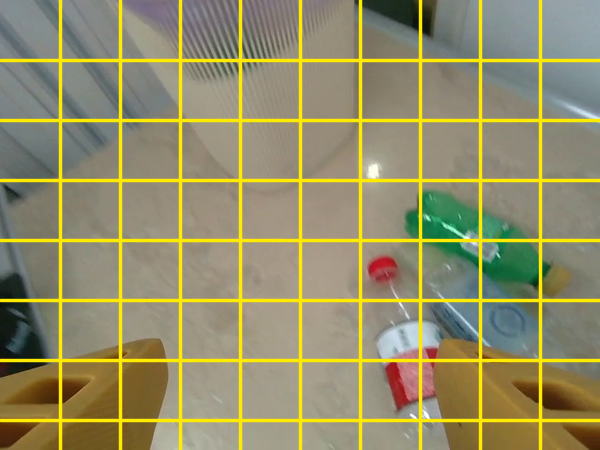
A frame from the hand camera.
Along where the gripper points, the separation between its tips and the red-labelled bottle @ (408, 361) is 155 mm.
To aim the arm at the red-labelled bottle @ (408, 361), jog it 90 mm right and 169 mm down.
